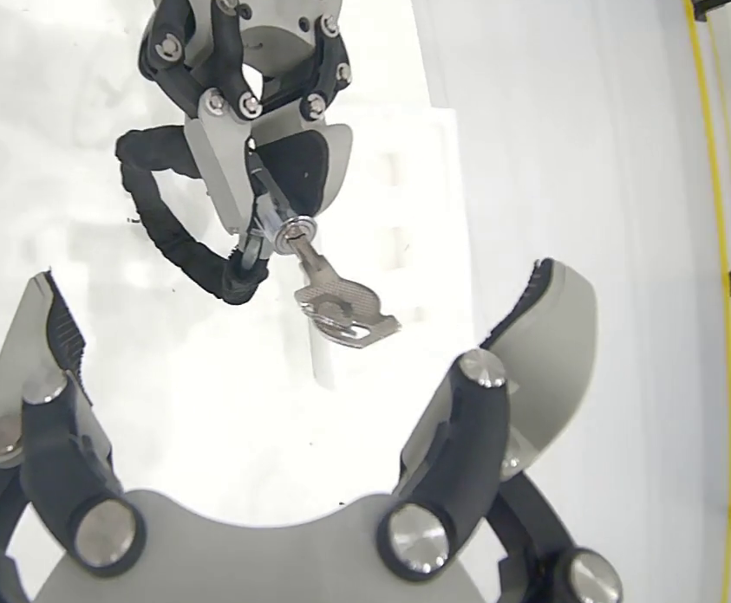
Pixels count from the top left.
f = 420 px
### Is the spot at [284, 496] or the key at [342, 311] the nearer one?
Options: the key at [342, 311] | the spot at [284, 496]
the key at [342, 311]

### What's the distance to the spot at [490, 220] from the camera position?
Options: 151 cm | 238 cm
151 cm

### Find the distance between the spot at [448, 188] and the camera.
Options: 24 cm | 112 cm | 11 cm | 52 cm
52 cm

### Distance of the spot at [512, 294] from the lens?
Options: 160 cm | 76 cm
160 cm

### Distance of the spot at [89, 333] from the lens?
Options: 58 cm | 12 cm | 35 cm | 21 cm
35 cm

